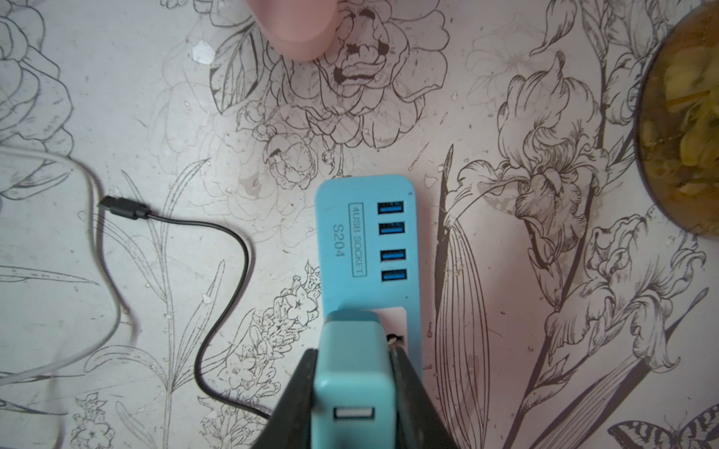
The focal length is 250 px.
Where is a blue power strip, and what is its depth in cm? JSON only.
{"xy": [365, 209], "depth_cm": 12.0}
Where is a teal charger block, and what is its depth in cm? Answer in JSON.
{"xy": [353, 390], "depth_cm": 7.3}
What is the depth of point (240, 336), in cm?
15.3
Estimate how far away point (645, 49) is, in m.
0.15
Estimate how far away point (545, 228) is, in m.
0.16
